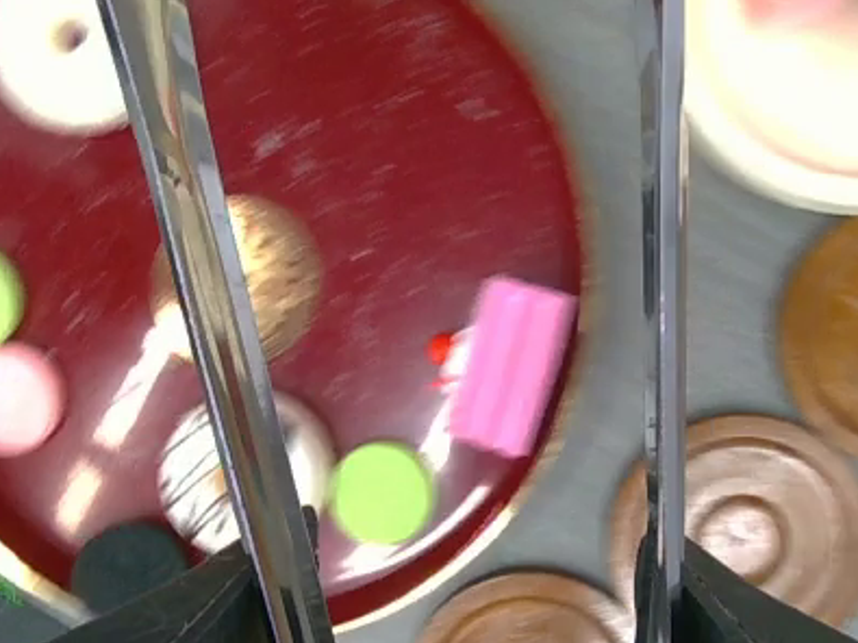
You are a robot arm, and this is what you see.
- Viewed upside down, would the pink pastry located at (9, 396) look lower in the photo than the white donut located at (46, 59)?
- No.
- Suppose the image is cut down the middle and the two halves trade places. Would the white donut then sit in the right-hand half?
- Yes.
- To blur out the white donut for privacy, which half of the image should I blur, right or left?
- Left.
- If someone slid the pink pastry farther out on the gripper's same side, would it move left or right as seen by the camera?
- Left.
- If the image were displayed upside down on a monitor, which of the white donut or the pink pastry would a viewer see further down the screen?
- The white donut.
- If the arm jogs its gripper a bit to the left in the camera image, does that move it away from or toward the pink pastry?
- Toward.
